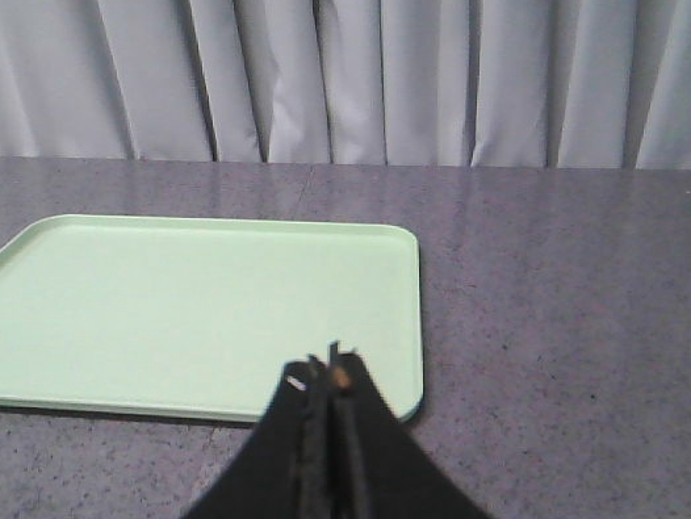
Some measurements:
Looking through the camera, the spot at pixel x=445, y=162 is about 81.5 cm away.
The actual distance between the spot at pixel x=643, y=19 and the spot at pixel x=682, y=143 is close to 15.1 cm.
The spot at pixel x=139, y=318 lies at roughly 48.7 cm from the camera.
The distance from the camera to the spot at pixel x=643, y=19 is 72.4 cm.
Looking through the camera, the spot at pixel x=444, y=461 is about 37.7 cm away.
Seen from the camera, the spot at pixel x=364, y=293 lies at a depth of 51.8 cm.
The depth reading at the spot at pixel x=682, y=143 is 76.8 cm.
